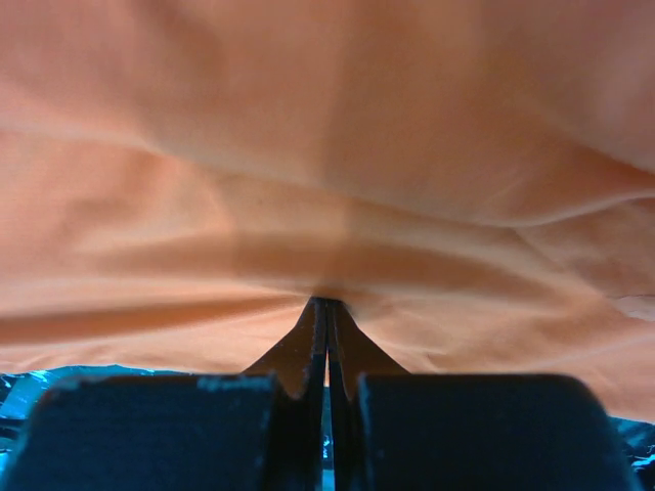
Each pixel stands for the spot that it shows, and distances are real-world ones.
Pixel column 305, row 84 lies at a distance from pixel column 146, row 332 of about 6.2 inches.
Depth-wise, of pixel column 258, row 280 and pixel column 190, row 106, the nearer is pixel column 190, row 106.
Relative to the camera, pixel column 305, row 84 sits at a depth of 3.4 inches.
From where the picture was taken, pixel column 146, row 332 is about 7.7 inches away.
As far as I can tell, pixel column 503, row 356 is 6.3 inches from the camera.
